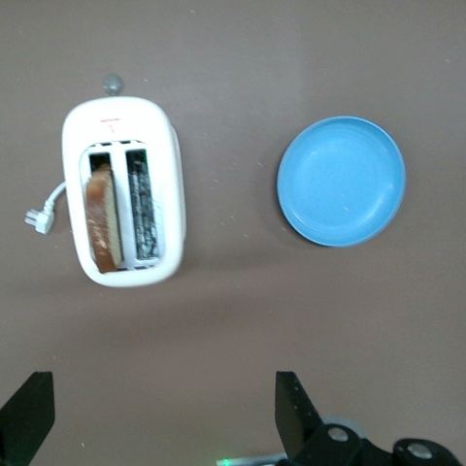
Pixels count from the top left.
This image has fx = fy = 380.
Q1. When you look at this picture and think about how far things are from the camera, which would you say is nearer, the blue plate located at (x=342, y=182) or the toaster located at (x=126, y=189)?
A1. The toaster.

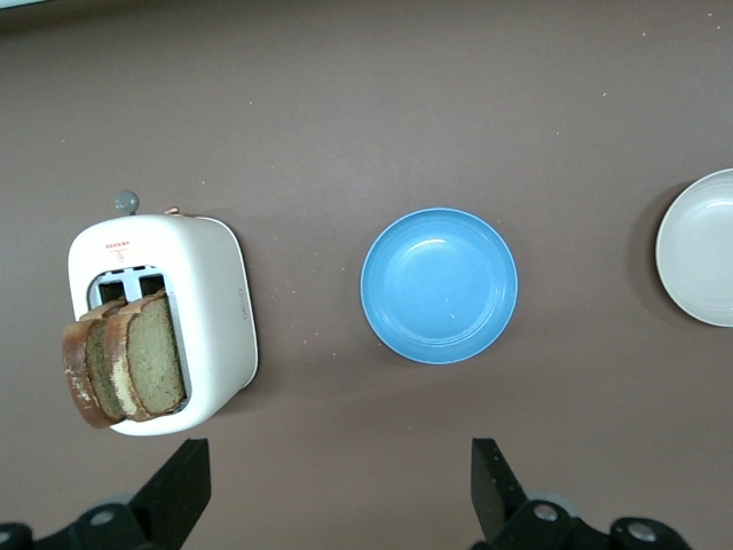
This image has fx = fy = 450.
Q2. When you look at this picture and think about how far things are from the camera, which would you say is nearer, the blue plate located at (x=438, y=285) or the bread located at (x=127, y=367)?
A2. The bread.

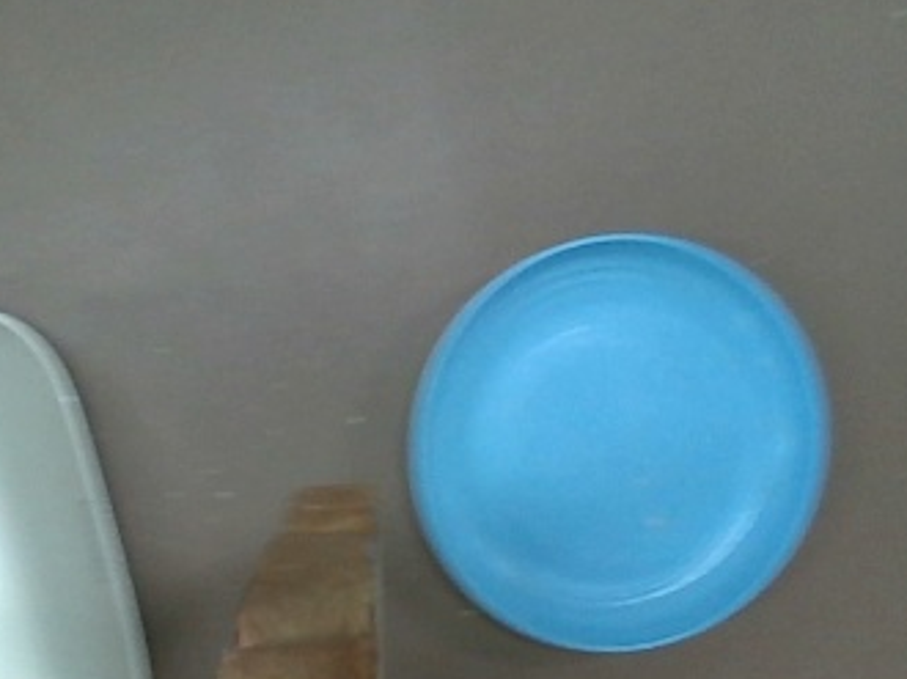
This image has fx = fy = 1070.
Q3. When you look at this picture and think about how far things are from the camera, which would you say is nearer, the toaster located at (x=48, y=518) or the blue plate located at (x=619, y=438)?
A3. The toaster.

